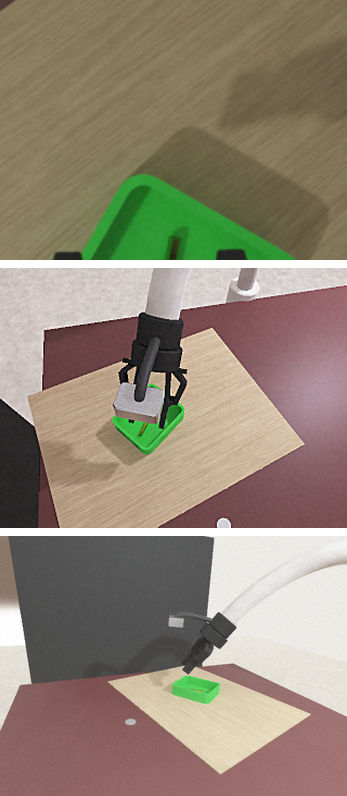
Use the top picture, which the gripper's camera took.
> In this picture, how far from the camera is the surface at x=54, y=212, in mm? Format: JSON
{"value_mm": 197}
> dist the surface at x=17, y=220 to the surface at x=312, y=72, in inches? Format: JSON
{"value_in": 7.9}
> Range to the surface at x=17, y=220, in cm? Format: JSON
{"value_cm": 19.4}
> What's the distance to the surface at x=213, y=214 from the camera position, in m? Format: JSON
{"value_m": 0.179}
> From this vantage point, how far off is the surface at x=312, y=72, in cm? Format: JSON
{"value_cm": 23.0}
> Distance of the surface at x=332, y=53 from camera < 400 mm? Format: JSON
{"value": true}
